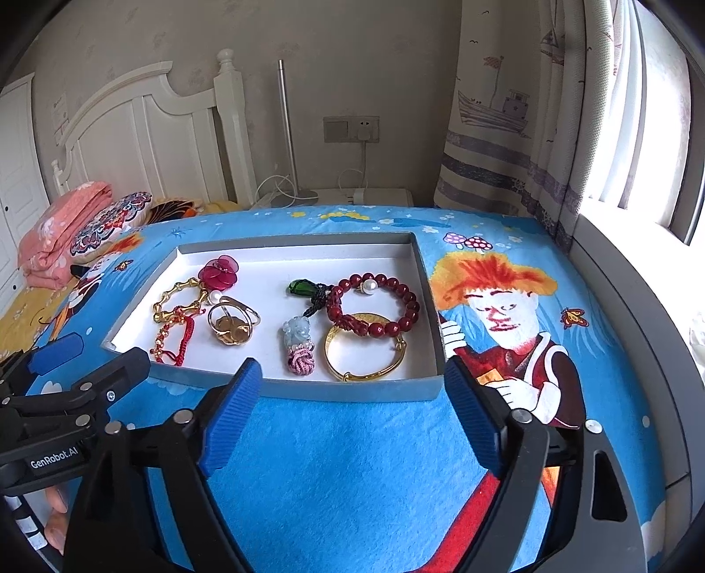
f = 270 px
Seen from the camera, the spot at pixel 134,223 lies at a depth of 61.6 cm.
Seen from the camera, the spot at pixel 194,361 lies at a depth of 19.4 cm.
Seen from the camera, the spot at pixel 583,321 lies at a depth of 20.5 cm.
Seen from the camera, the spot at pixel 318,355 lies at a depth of 19.8 cm.
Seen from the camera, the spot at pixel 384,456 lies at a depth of 14.2 cm.
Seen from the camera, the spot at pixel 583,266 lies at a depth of 25.8 cm.
